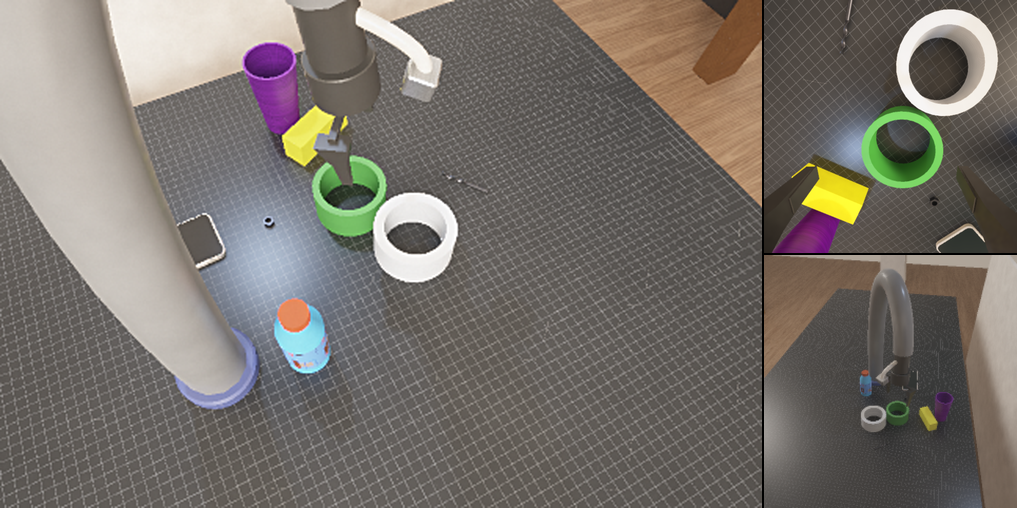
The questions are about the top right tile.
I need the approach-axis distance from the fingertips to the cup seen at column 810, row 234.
approximately 4.7 cm
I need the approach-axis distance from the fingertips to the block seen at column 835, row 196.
approximately 7.2 cm
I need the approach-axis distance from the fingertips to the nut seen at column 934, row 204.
approximately 9.9 cm
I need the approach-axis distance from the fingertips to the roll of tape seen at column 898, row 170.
approximately 8.9 cm
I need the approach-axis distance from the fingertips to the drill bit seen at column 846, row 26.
approximately 12.8 cm
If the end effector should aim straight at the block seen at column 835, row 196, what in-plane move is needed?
7.6 cm left, 8.8 cm down
